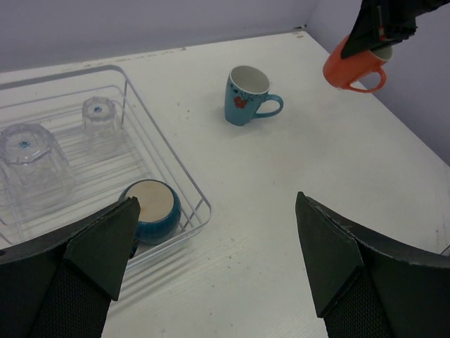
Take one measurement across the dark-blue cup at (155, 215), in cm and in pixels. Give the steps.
True span ≈ 8.3 cm
Edges: (143, 179), (164, 238)
Span in the image = √((164 - 143)² + (238 - 179)²) = 63 px
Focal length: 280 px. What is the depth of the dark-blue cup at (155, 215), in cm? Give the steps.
Distance from the camera = focal length × true span / span in the image = 280 × 8.3 / 63 = 36.9 cm
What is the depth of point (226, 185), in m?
0.497
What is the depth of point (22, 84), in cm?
41.5
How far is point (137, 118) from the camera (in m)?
0.532
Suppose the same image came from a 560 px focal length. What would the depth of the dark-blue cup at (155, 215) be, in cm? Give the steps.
Distance from the camera = focal length × true span / span in the image = 560 × 8.3 / 63 = 73.8 cm
